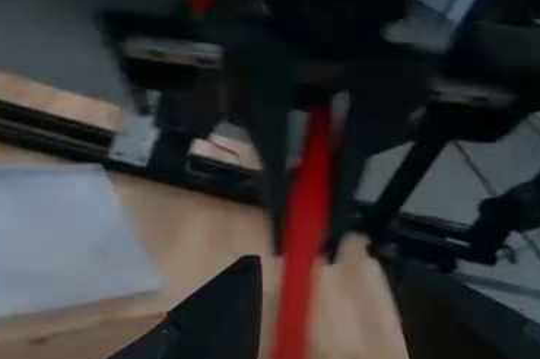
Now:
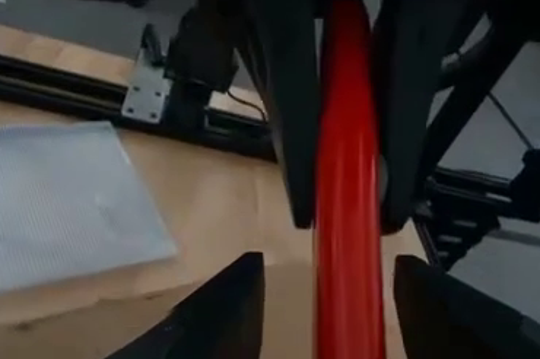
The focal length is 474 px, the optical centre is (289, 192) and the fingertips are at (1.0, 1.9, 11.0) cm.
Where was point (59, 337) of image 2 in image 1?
[53, 356]
